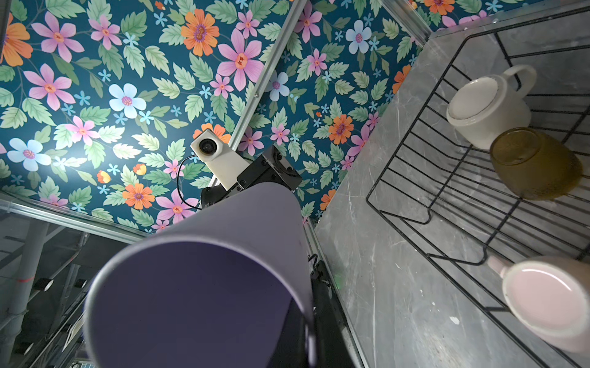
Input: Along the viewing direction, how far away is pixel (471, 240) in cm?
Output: About 34.3 cm from the camera.
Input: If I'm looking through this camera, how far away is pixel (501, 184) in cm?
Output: Approximately 33.4 cm.
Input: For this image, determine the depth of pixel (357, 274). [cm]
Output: About 52.0 cm from the camera.
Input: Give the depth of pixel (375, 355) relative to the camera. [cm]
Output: Pixel (375, 355) sits about 40.4 cm away.
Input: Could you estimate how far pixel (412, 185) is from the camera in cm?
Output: Somewhere near 48.5 cm.
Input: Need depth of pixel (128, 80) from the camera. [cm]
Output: I'd say 57.5 cm.
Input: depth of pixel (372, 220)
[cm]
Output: 54.7 cm or so.
